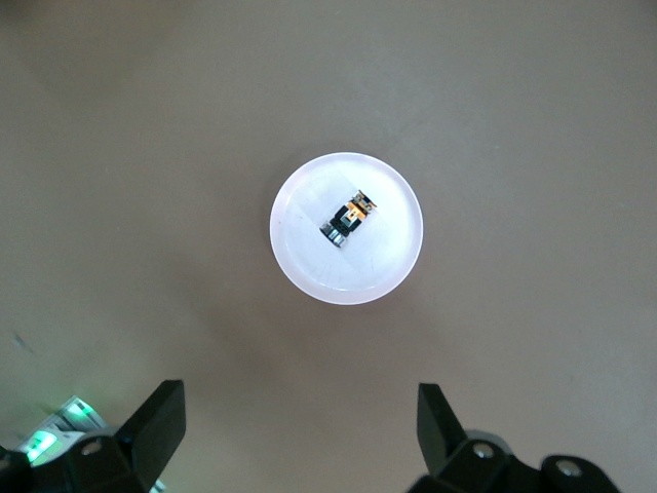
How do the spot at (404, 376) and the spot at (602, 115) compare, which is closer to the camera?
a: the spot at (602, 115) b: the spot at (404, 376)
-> a: the spot at (602, 115)
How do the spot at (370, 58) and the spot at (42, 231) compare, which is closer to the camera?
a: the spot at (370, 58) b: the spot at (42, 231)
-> a: the spot at (370, 58)
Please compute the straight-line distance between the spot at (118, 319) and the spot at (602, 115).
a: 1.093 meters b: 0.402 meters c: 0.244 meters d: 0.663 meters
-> d: 0.663 meters
